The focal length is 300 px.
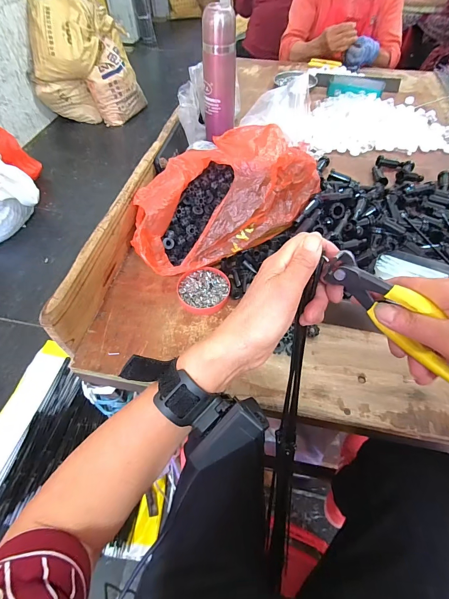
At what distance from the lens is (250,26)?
161.4 cm

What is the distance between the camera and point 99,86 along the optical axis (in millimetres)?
2324

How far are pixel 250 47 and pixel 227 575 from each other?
2.183 m

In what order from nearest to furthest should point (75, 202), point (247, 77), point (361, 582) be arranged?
point (361, 582) < point (247, 77) < point (75, 202)

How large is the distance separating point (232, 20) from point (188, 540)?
0.835m

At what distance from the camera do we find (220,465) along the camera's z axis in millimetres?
427

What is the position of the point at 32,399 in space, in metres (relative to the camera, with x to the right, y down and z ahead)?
(-0.767, 0.398, 1.215)

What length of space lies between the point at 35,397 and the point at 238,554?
112.1 cm

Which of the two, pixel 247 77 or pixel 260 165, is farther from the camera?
pixel 247 77

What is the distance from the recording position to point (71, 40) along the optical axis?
2112mm

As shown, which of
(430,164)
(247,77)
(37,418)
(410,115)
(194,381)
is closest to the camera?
(194,381)

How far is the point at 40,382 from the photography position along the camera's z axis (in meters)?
1.235

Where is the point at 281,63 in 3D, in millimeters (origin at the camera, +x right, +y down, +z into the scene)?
(206, -858, 1106)

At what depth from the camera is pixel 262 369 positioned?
411 mm

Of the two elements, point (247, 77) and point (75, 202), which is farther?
point (75, 202)

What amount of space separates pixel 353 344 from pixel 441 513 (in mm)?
261

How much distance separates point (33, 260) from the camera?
165.7cm

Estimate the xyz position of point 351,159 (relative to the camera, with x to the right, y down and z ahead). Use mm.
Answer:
(305, -333, 727)

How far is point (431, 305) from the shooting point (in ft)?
0.733

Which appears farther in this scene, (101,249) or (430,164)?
(430,164)

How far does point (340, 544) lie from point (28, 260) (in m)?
1.823

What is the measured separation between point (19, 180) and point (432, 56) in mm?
2550

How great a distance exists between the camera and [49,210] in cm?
180.4
